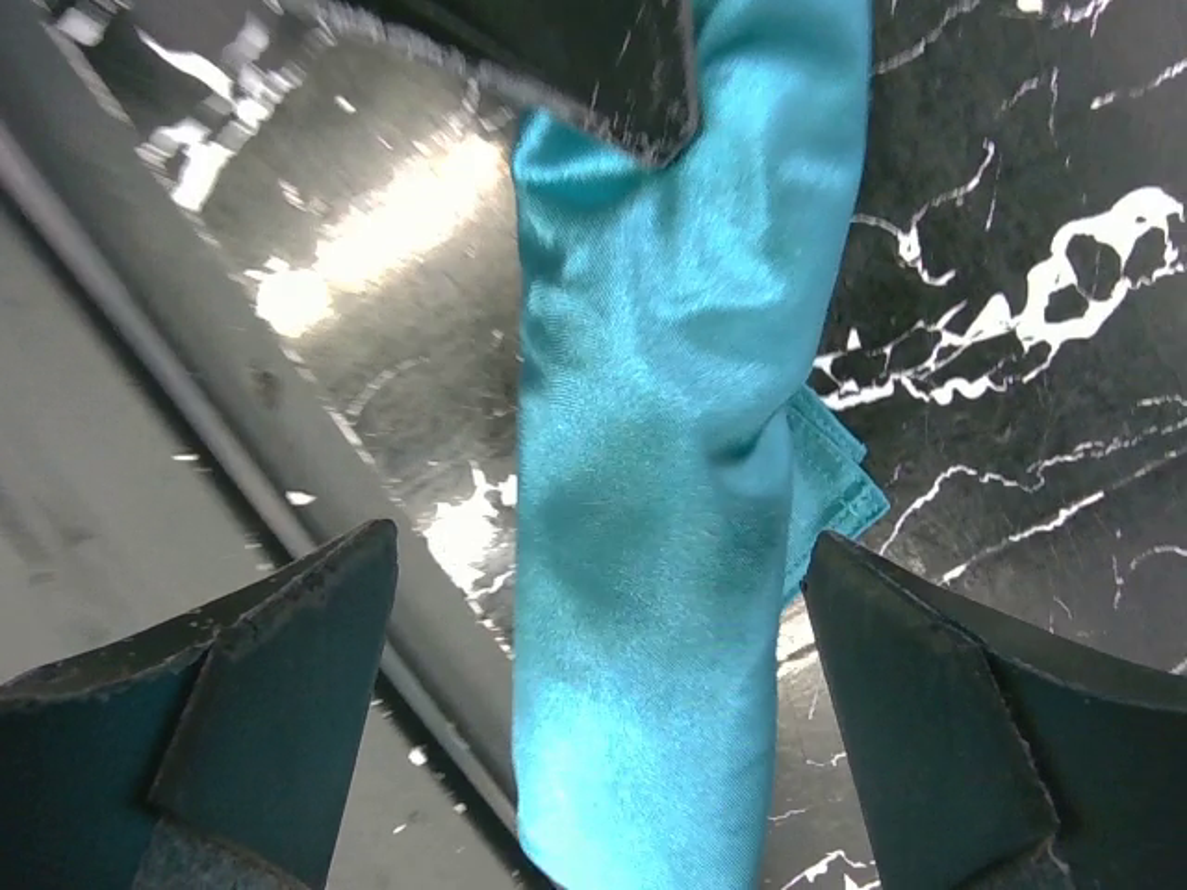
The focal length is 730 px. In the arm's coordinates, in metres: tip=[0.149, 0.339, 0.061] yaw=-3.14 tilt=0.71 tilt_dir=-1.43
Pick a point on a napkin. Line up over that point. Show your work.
Napkin: at (650, 464)
Spot straight below the gripper: (595, 539)
Offset right in the image: about 0.012 m
Offset up in the image: about 0.016 m
Image right, in the arm's axes = (cos(yaw), sin(yaw)) = (cos(-3.14), sin(-3.14)) = (-1.000, -0.002)
Image up, in the arm's axes = (-sin(yaw), cos(yaw)) = (0.002, -1.000)
Move = offset right * image right + offset up * image up = 0.012 * (-1.000, -0.002) + 0.016 * (0.002, -1.000) = (-0.012, -0.016) m
New position = tip + move = (0.149, 0.339) + (-0.012, -0.016) = (0.137, 0.323) m
Length of the move = sqrt((-0.012)^2 + (-0.016)^2) = 0.02000 m
Already lined up (within 0.02 m)? 0.02000 >= 0.02, so no
